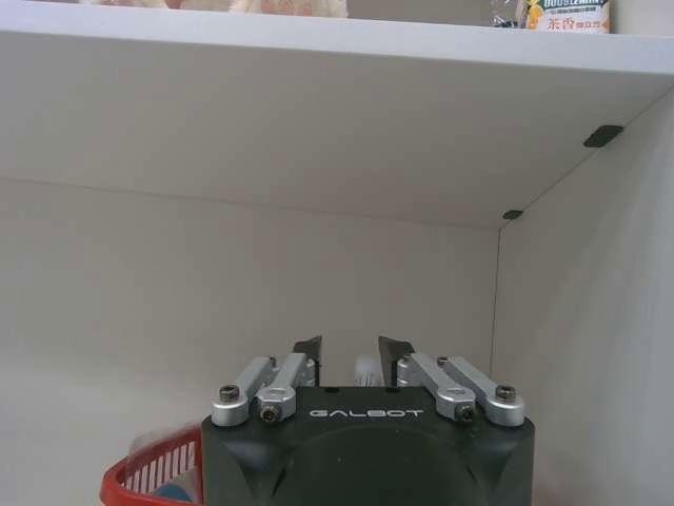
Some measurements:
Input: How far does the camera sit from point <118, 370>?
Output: Looks like 15.0 in.
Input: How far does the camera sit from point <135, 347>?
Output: Looks like 15.1 in.
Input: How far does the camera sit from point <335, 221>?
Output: Looks like 15.2 in.
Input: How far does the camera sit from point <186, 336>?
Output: Looks like 15.0 in.
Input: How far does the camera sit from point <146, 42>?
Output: Looks like 7.0 in.
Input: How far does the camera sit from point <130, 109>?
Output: Looks like 9.8 in.
